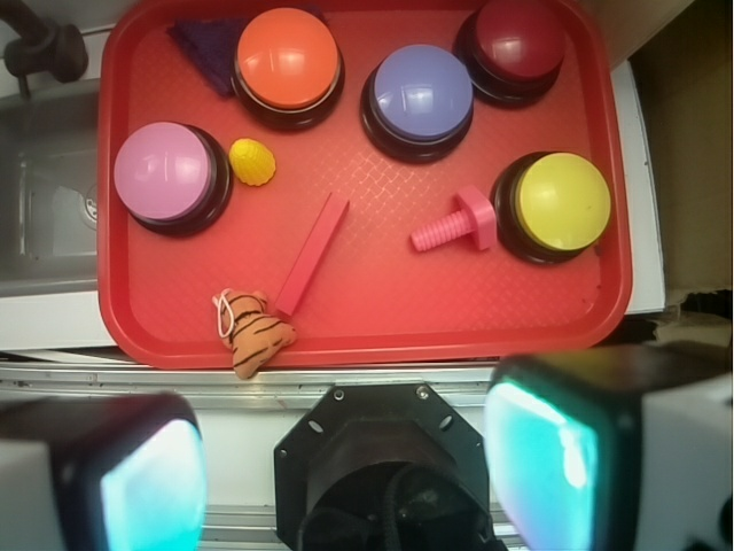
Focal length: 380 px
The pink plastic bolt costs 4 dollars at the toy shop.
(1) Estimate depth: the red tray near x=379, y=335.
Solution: 29.0cm
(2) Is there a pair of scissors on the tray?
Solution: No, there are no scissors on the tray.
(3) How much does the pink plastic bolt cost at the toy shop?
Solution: The pink plastic bolt costs 4 dollars.
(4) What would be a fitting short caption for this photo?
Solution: Colourful buttons and small toys on a tray
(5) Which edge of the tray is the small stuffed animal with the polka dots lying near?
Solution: It has stripes, not polka dots; the bottom edge.
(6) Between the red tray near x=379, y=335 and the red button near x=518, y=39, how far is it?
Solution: 24.9cm
